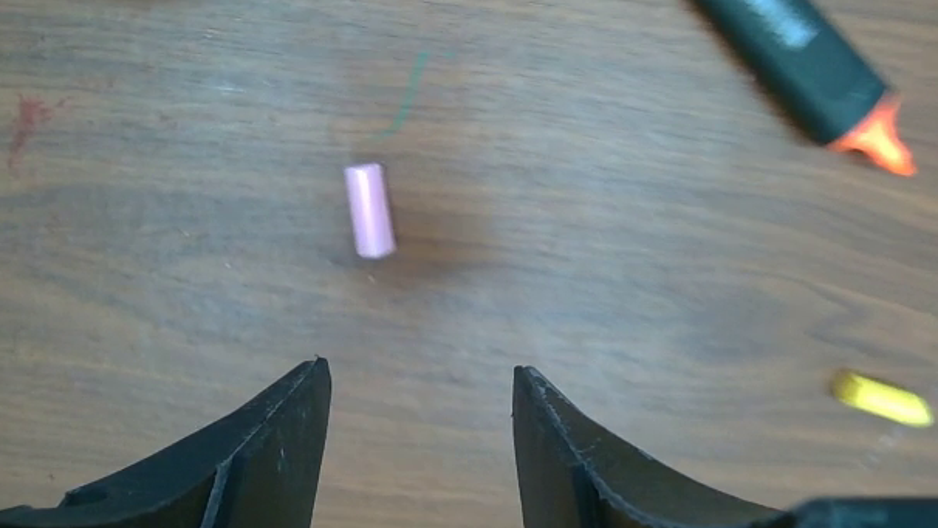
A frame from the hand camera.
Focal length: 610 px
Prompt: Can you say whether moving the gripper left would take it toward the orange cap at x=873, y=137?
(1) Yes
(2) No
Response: (2)

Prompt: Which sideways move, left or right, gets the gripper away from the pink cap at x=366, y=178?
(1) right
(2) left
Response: (1)

